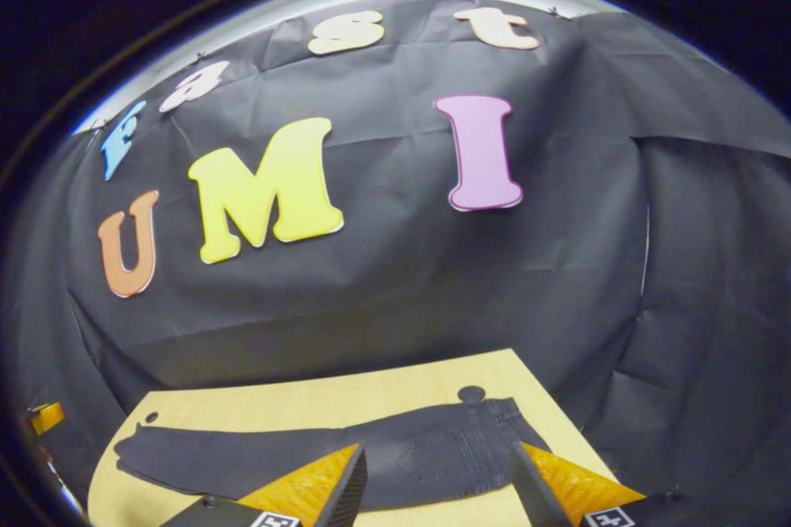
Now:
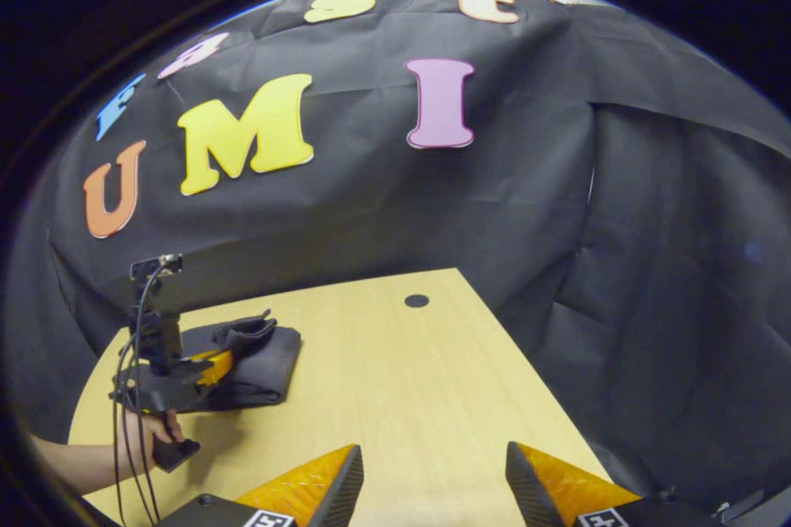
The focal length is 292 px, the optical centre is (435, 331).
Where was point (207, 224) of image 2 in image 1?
[234, 299]
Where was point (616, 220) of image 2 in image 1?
[676, 276]
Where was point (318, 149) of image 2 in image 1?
[349, 215]
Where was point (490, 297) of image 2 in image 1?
[547, 377]
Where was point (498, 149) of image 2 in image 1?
[547, 206]
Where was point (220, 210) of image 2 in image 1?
[246, 284]
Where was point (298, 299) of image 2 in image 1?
[340, 383]
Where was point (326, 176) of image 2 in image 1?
[360, 248]
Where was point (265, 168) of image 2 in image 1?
[291, 237]
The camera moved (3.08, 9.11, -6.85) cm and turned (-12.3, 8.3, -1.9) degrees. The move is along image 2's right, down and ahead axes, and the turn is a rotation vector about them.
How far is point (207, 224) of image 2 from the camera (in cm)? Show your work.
Same point in image 1: (234, 299)
Lens distortion: too large to triangulate
Estimated depth ≈ 49.9 cm
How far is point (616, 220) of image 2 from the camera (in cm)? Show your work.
Same point in image 1: (676, 276)
Lens distortion: too large to triangulate
Estimated depth ≈ 63.9 cm
